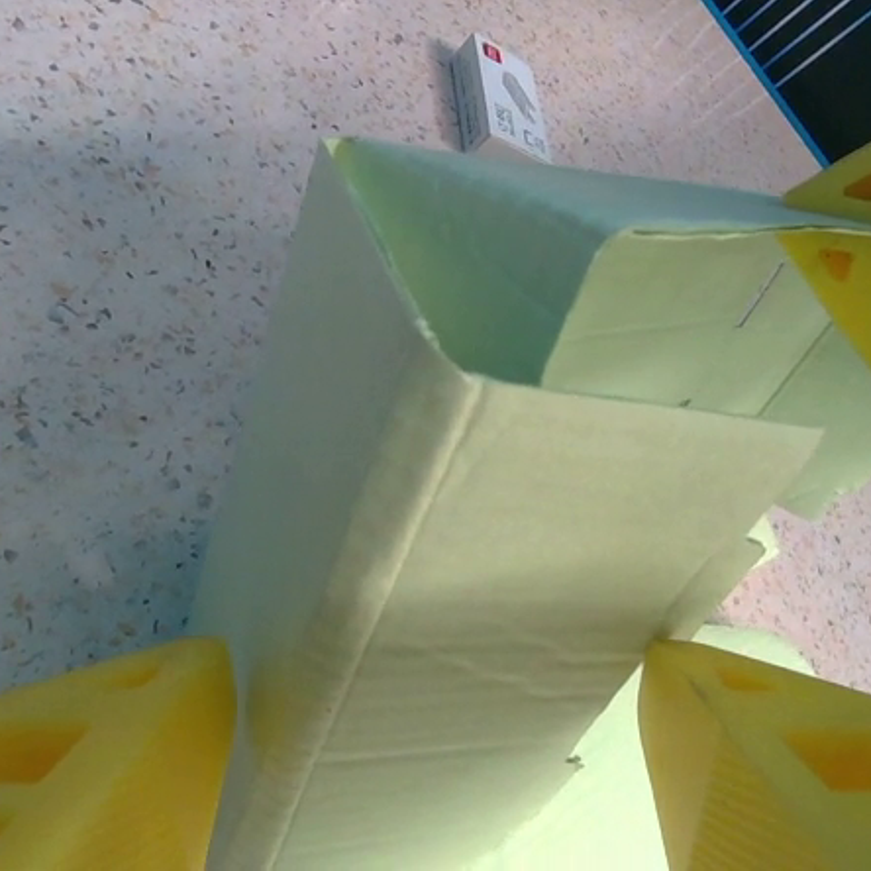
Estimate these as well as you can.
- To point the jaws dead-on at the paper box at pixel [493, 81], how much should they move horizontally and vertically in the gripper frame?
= 1.9 cm to the right, then 5.0 cm up
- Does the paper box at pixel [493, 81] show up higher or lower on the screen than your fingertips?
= higher
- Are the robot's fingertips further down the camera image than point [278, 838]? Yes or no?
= no
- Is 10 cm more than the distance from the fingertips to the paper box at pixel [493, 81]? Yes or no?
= no
